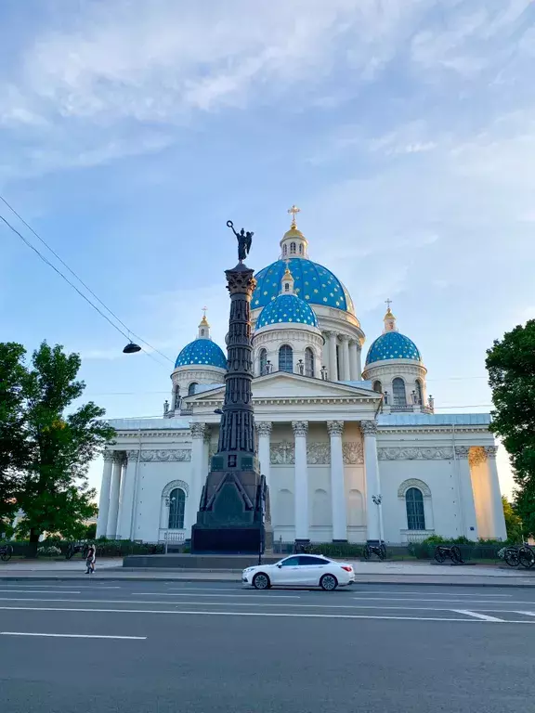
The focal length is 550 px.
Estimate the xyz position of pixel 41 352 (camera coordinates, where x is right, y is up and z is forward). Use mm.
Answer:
(-14398, 266, 34781)

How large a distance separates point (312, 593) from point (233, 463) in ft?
29.1

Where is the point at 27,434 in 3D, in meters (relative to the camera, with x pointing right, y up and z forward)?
(-14.39, -4.65, 32.75)

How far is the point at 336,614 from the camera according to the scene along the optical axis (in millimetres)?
9836

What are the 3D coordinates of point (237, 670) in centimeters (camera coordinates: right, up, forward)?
(-32, -331, 575)

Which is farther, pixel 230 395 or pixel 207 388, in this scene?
pixel 207 388

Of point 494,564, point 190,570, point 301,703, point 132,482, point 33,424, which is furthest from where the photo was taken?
point 132,482

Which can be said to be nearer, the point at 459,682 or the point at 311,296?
the point at 459,682

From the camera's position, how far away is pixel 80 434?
34.2 m

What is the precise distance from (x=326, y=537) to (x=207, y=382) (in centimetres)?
2203

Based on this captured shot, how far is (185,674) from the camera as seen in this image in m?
5.59

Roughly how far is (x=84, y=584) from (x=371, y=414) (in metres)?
26.1

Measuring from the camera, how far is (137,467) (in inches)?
1925

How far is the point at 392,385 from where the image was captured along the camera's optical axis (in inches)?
2233

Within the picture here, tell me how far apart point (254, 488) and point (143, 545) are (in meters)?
17.2

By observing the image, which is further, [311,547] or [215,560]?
[311,547]

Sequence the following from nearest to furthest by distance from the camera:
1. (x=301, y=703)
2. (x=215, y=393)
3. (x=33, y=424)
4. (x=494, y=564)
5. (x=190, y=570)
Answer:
(x=301, y=703) → (x=190, y=570) → (x=494, y=564) → (x=33, y=424) → (x=215, y=393)

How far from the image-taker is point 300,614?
32.2 feet

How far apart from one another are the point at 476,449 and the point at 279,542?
20212 millimetres

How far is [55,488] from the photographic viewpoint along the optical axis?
32750mm

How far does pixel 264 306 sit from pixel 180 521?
71.1ft

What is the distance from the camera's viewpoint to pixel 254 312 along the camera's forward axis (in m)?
55.9

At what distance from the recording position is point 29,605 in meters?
11.0
